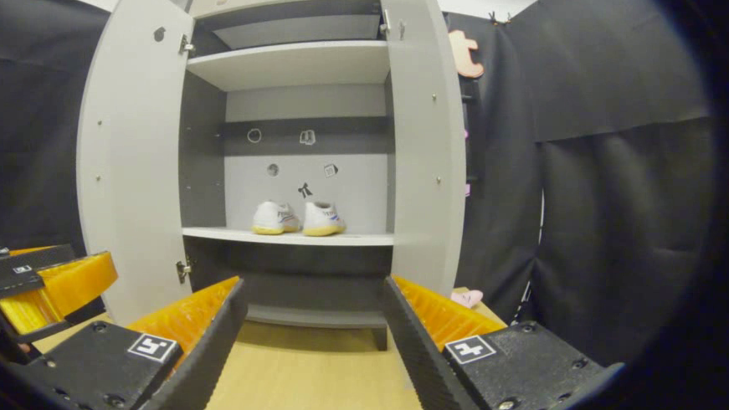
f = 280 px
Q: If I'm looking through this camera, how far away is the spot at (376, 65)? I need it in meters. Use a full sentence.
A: The distance between the lens and the spot at (376, 65) is 0.593 m.
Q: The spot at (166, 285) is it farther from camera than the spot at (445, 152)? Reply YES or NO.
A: YES
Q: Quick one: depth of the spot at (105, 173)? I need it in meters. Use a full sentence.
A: The spot at (105, 173) has a depth from the camera of 0.265 m.
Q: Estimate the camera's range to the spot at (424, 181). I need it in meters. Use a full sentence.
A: The distance between the camera and the spot at (424, 181) comes out to 0.332 m.
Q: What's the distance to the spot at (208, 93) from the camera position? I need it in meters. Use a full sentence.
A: The spot at (208, 93) has a depth from the camera of 0.590 m.
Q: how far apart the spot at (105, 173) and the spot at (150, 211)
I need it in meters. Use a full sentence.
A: The spot at (150, 211) lies at a distance from the spot at (105, 173) of about 0.138 m.
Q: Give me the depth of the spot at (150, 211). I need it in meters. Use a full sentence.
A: The distance from the camera to the spot at (150, 211) is 0.385 m.
